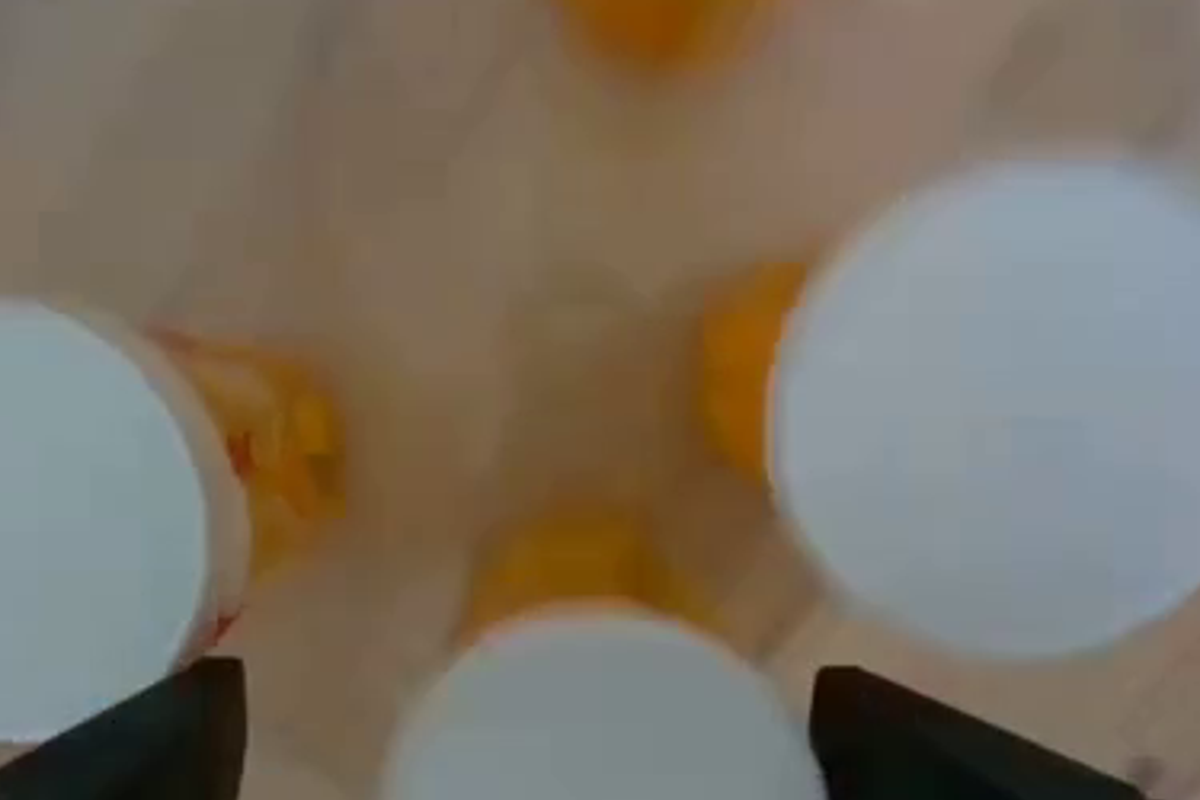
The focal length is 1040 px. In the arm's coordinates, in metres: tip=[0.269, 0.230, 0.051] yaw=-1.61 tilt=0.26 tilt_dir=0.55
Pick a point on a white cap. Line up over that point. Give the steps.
White cap: at (1041, 398)
Going straight down, the gripper lands at: (551, 721)
Error right in the picture ≈ 0.041 m
Error up in the picture ≈ 0.034 m
Picture right, in the arm's axes = (cos(yaw), sin(yaw)) = (cos(-1.61), sin(-1.61)) = (-0.039, -0.999)
Picture up, in the arm's axes = (-sin(yaw), cos(yaw)) = (0.999, -0.039)
Move = error right · picture right + error up · picture up = 0.041 · (-0.039, -0.999) + 0.034 · (0.999, -0.039) = (0.032, -0.042) m
New position = tip + move = (0.269, 0.230) + (0.032, -0.042) = (0.301, 0.188) m
Distance to move = √(0.032² + (-0.042)²) = 0.053 m
Lined up to begin with (within 0.02 m)? 0.053 ≥ 0.02, so no
